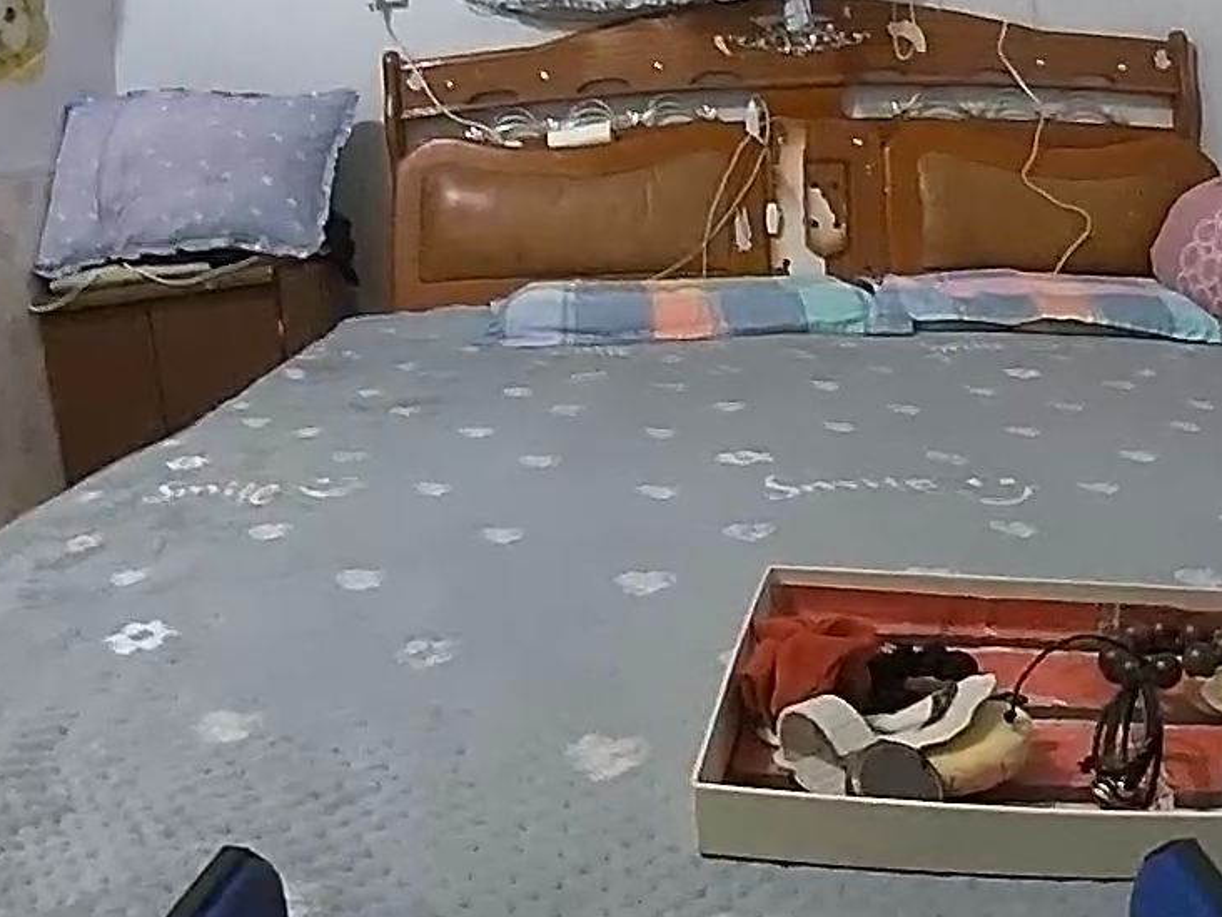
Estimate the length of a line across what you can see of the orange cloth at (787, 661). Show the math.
Physical span ≈ 6.7 cm
Endpoints: (738, 684), (868, 626)
Span in pixels = √((868 − 738)² + (684 − 626)²) = 142 px
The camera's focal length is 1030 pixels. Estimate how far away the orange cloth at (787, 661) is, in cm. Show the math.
Depth = focal length × physical span ÷ span in pixels = 1030 × 6.7 ÷ 142 = 48.6 cm
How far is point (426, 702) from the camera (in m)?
0.529
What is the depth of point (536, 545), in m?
0.760
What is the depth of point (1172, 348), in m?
1.538
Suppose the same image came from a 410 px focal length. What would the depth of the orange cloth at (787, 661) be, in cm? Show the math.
Depth = focal length × physical span ÷ span in pixels = 410 × 6.7 ÷ 142 = 19.3 cm
